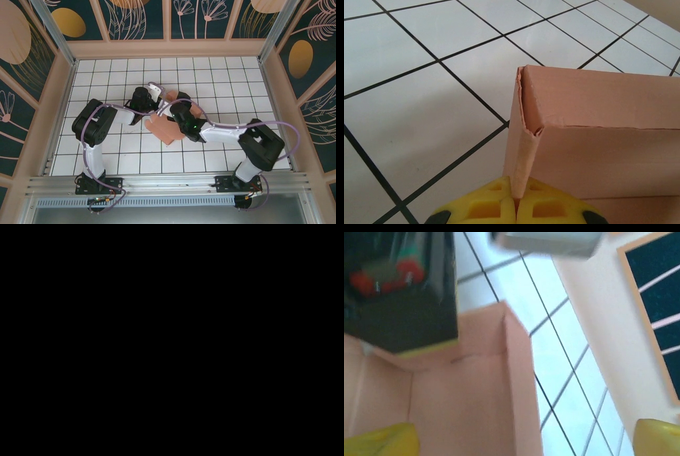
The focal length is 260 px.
Is the gripper lined up with the paper box near (x=459, y=408) to within 5.1 centimetres? Return JSON.
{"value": false}
How far forward, along the gripper's axis, is the paper box near (x=459, y=408) from the tips of the jaws? Report lengths in centimetres. Return JSON.
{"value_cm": 7.2}
